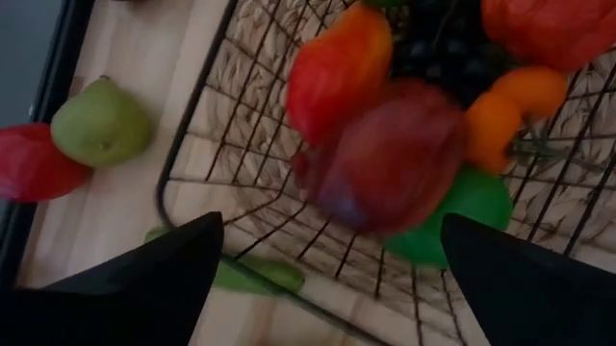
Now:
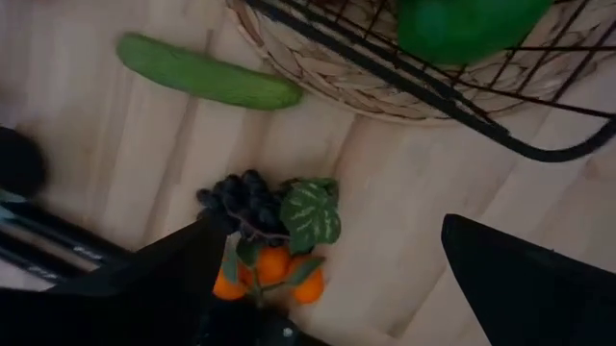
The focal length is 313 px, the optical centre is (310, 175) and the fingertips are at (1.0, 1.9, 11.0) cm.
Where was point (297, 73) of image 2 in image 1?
[297, 260]
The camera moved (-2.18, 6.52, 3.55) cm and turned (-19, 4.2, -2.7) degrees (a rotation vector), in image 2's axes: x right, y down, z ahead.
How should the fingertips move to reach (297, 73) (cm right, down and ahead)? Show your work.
Match in image 1: (297, 260)
Lens distortion: small
Without the rotation = (297, 260) rotated by (19, -4.2, 2.7) degrees = (273, 153)
Parallax in y = 153 - 73 = 80 px
Pixels from centre = 153 - 175 = -22 px
Depth = (focal length * move down - pixels from centre * move ahead) / parallax = (313 * 6.52 - (-22) * 3.55) / 80 = (2040.76 - (-78.1)) / 80 = 2118.86 / 80 = 26.5 cm
Right of the camera = (x - centre x) * depth / focal length = (297 - 310) * 26.5 / 313 = -1.1 cm
Down from the camera = (y - centre y) * depth / focal length = (73 - 175) * 26.5 / 313 = -8.6 cm
Offset = (right, down, depth) - fingertips = (-1.1, -8.6, 26.5) - (1.0, 1.9, 11.0) = (-2.1, -10.5, 15.5) cm
Would the fingertips close on that exact spot? no
